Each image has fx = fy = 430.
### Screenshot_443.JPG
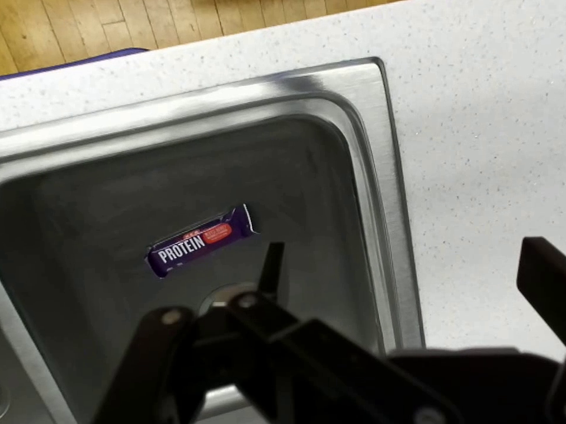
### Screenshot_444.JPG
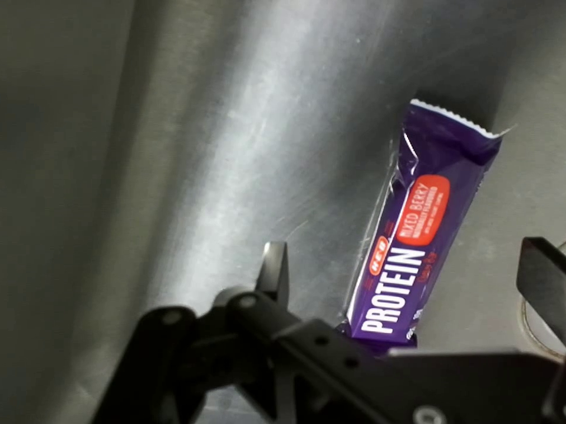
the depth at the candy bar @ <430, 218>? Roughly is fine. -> 190 millimeters
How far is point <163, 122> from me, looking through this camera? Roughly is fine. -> 175 millimeters
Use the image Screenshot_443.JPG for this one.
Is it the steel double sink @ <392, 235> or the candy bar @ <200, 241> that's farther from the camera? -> The candy bar
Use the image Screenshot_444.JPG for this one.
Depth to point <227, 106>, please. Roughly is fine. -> 178 millimeters
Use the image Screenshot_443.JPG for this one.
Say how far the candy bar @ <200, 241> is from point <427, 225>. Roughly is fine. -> 288 millimeters
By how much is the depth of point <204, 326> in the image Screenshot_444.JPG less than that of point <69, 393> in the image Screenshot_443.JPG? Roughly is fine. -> 385 millimeters
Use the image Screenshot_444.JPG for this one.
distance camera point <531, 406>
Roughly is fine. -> 79 millimeters
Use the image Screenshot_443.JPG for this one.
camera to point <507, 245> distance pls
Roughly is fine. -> 491 millimeters
